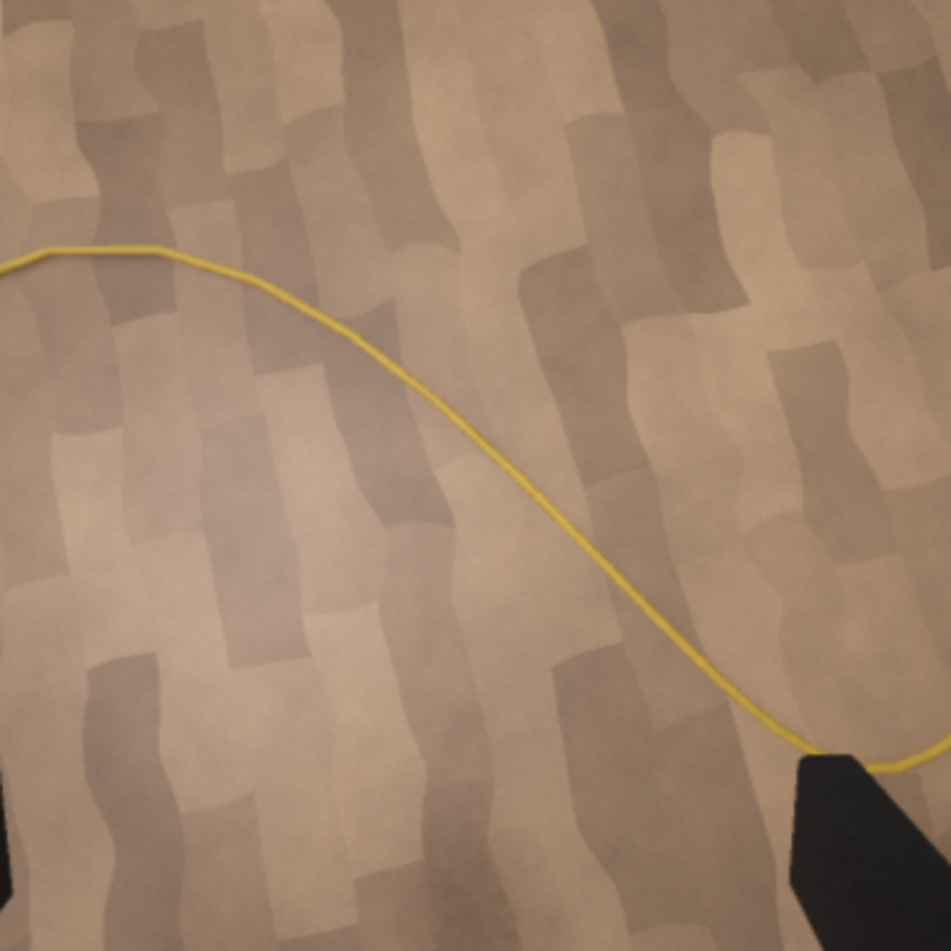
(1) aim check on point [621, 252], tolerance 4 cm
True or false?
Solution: false
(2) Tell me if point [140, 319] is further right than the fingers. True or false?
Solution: false
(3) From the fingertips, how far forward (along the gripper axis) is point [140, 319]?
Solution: 20.3 cm
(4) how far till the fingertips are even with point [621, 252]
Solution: 20.8 cm
